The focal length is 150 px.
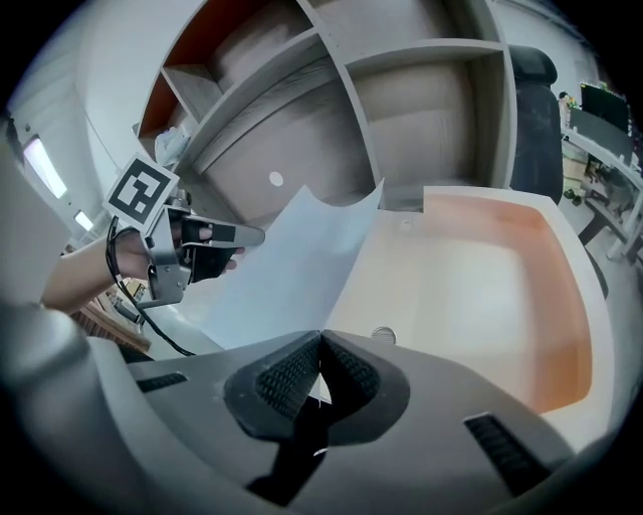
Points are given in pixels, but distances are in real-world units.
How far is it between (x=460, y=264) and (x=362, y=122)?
250mm

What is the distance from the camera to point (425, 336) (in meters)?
0.138

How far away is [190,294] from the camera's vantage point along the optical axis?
430mm

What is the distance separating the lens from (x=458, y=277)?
0.156m

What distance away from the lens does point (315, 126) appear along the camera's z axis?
0.981ft

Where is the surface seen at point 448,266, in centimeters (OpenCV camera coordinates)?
(17.6, 1.3, 17.1)

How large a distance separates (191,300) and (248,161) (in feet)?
1.604

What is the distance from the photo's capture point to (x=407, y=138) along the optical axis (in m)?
0.262

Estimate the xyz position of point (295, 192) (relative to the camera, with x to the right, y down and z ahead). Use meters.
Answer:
(-0.079, -0.209, 0.469)

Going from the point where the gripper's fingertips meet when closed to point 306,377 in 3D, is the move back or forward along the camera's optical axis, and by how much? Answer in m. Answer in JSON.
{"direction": "back", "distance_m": 0.020}

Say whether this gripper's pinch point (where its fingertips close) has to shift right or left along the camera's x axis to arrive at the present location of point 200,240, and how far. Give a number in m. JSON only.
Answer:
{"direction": "left", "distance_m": 0.130}

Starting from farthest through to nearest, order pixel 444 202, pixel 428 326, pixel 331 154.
pixel 331 154 > pixel 444 202 > pixel 428 326

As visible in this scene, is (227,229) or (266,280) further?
(266,280)

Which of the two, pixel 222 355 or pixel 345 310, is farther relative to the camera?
pixel 345 310

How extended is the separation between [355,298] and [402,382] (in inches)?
6.24

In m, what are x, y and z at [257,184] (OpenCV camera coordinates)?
(-0.216, -0.251, 0.476)

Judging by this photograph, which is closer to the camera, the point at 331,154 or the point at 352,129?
the point at 352,129

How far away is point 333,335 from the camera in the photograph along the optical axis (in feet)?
0.316

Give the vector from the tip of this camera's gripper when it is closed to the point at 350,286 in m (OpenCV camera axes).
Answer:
(0.051, -0.010, 0.111)

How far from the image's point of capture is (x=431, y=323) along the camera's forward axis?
0.470ft

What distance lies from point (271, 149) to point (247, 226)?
32.7 cm

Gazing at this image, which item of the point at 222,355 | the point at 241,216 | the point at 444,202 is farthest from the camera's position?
the point at 241,216

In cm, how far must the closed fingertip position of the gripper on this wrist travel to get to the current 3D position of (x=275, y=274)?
12.3

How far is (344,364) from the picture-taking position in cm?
7.8

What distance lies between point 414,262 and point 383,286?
0.196 feet

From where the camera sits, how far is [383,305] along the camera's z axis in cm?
18.1

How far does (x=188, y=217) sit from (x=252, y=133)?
372 mm
